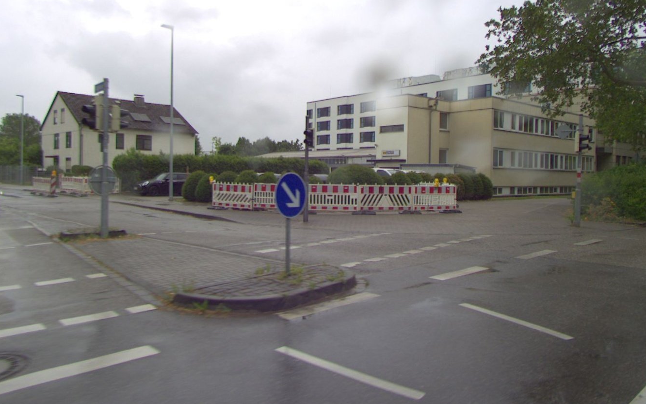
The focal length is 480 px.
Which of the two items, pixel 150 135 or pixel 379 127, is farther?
pixel 150 135

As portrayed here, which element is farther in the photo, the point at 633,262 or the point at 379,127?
the point at 379,127

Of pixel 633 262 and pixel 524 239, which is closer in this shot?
pixel 633 262

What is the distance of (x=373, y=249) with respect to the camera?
9.98 meters

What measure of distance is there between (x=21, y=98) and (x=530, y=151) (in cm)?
4744

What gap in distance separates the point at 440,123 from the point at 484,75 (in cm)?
4782

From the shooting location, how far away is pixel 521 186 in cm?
3891

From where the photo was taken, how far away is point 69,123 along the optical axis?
50793mm

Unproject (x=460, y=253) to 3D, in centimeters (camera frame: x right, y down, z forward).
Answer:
(267, 96, 958)

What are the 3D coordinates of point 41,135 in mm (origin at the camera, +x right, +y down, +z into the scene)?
(-34526, -7783, 57369)

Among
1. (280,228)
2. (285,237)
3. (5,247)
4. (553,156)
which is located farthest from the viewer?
(553,156)

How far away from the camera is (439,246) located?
1040 cm

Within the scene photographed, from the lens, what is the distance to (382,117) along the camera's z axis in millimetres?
36874

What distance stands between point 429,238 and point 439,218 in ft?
15.2

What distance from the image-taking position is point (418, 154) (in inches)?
1413

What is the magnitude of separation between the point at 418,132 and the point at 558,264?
2812cm

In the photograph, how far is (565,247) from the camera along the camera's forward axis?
10523mm

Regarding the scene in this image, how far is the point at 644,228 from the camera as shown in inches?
585

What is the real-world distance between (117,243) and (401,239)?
6.34m

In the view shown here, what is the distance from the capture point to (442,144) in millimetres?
37907

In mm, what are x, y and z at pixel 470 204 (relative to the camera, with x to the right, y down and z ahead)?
(6857, 73, 22784)

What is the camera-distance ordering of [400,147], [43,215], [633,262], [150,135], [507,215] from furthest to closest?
1. [150,135]
2. [400,147]
3. [507,215]
4. [43,215]
5. [633,262]

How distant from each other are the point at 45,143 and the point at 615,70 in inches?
2270
